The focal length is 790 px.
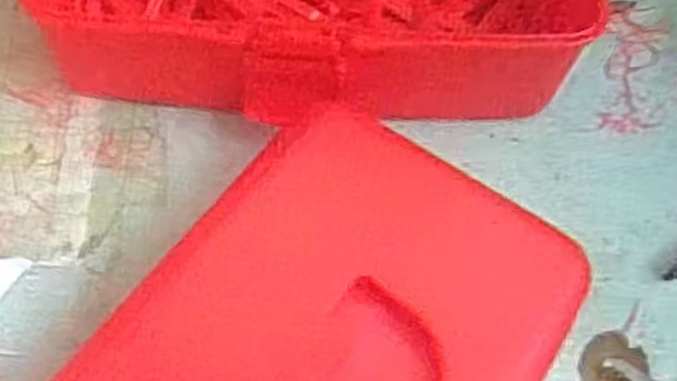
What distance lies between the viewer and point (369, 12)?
0.557 meters

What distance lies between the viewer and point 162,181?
508 millimetres

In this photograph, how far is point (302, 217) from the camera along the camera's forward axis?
0.407 metres

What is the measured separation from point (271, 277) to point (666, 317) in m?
0.240

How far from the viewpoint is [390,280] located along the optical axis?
1.299 ft

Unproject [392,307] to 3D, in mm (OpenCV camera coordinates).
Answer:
(24, 57, 388)

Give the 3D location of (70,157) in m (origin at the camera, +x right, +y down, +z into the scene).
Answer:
(-0.181, -0.023, 0.511)

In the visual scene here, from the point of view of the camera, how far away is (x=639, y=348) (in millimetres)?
478

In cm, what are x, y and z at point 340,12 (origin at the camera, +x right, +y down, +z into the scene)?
(-0.2, -12.1, 55.2)

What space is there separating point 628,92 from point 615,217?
0.332 ft

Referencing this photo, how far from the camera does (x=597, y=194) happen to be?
0.527 meters

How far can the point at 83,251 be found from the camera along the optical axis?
47.4 cm

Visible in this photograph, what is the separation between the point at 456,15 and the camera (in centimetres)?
57.4

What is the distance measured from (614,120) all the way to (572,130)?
0.028 meters

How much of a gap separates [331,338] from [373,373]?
2.5 centimetres

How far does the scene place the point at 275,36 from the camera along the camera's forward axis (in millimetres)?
469

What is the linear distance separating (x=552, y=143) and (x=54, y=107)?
0.336 meters
